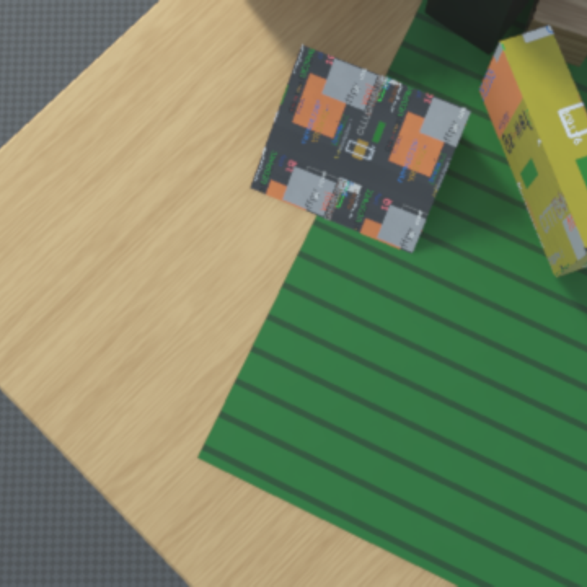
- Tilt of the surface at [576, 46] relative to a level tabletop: 90°
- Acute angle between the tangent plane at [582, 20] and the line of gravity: 90°
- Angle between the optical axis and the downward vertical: 10°
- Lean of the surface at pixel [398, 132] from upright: 67°
